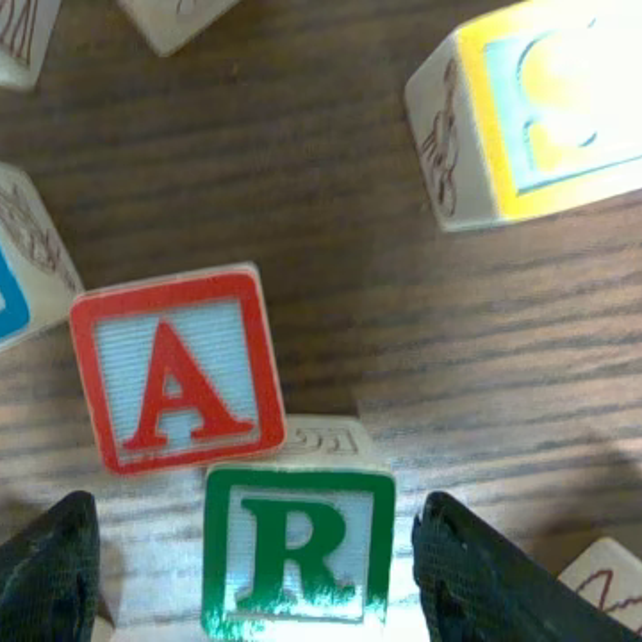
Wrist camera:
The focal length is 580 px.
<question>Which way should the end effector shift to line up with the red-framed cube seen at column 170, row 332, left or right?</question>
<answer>left</answer>
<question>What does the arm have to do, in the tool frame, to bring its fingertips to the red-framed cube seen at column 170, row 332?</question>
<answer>left 1.1 cm; up 3.2 cm; forward 0.7 cm</answer>
